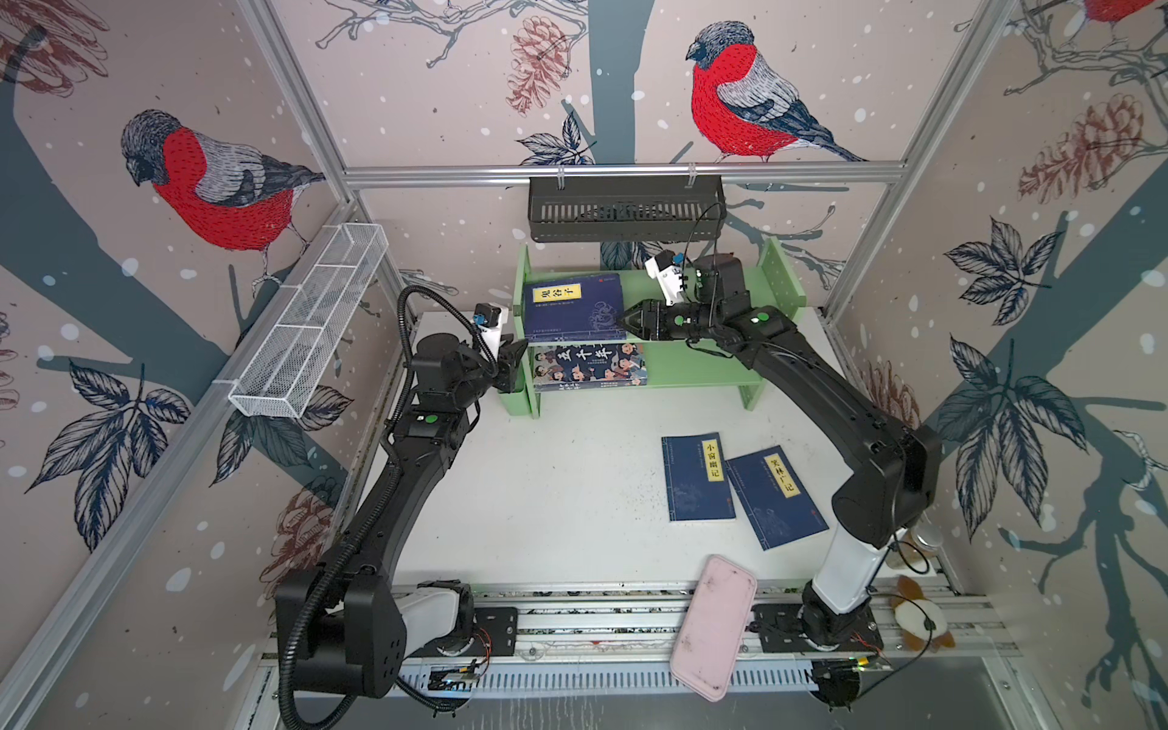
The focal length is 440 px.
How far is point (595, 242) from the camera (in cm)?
111.6
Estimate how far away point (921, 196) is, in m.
0.937
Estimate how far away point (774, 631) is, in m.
0.737
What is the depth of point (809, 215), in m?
1.044
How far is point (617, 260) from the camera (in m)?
1.149
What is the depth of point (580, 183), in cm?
94.1
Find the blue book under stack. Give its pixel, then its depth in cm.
(698, 481), 91.2 cm
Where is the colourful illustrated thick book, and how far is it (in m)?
(611, 364), 0.927 m
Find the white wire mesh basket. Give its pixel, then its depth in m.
(288, 364), 0.724 m
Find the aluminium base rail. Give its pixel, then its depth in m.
(937, 638), 0.721 m
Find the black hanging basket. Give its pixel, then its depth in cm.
(561, 209), 95.0 cm
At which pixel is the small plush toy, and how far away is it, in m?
(910, 621), 0.728 m
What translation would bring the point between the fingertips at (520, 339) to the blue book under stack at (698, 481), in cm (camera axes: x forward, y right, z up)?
11.8, 34.7, -28.9
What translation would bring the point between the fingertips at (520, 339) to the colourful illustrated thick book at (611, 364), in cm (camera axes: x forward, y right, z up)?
13.3, 16.8, -4.9
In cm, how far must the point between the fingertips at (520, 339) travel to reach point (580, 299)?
13.7
